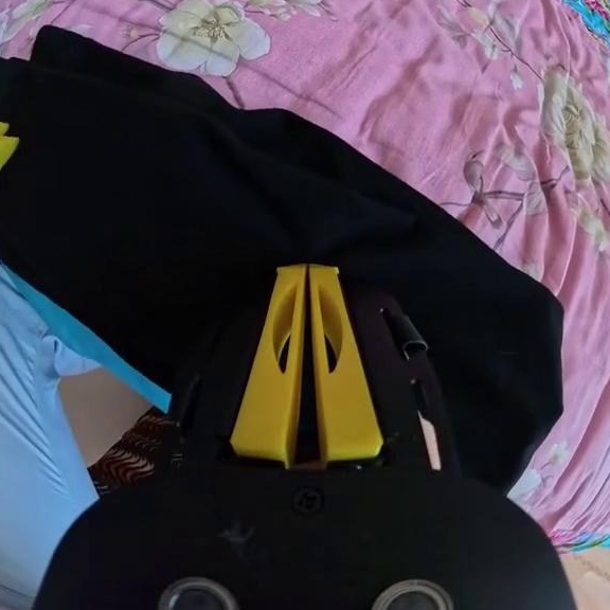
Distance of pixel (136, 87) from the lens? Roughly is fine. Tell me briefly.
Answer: It's roughly 153 mm from the lens.
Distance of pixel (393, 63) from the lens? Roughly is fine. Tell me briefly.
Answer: It's roughly 203 mm from the lens.
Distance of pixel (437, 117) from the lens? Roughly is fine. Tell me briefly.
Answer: It's roughly 209 mm from the lens.
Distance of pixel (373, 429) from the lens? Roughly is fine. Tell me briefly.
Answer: It's roughly 65 mm from the lens.
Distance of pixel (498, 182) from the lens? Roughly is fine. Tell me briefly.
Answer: It's roughly 216 mm from the lens.
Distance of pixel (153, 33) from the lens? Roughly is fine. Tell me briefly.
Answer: It's roughly 166 mm from the lens.
